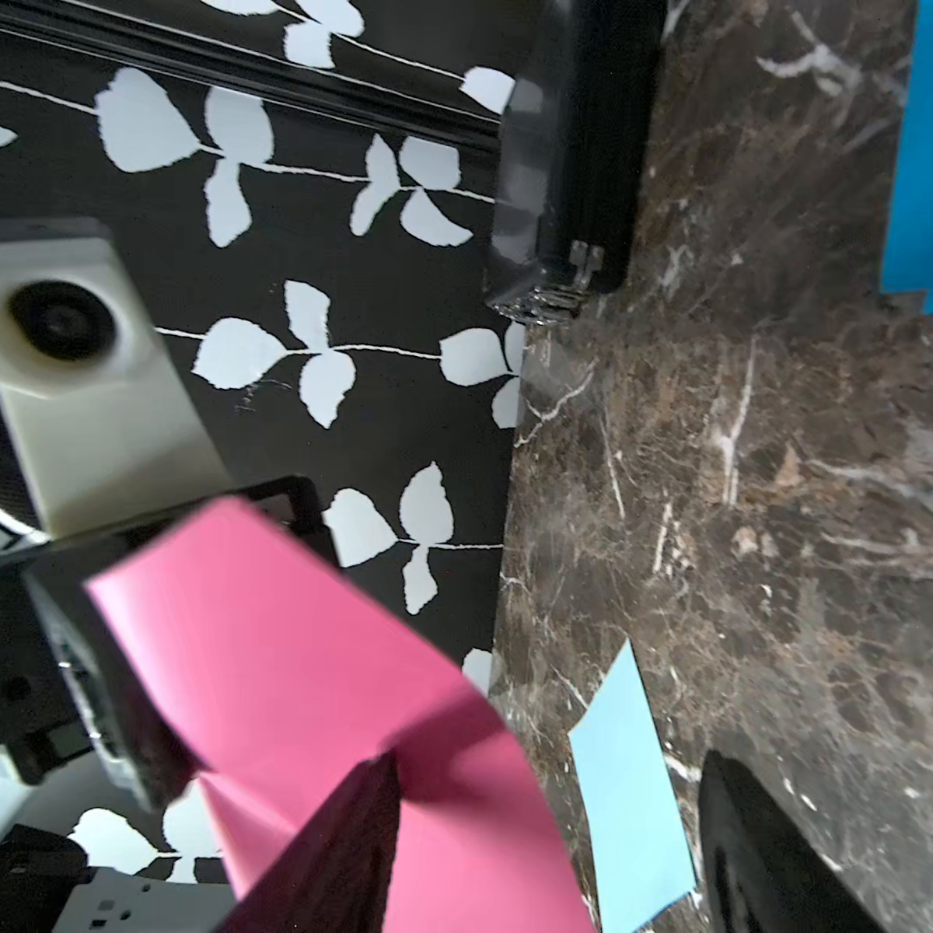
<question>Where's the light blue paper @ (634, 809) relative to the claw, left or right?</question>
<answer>Right</answer>
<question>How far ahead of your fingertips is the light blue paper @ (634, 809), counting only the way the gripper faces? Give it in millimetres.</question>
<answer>125 mm</answer>
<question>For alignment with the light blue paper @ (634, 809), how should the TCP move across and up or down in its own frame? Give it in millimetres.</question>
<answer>51 mm right, then 200 mm down</answer>
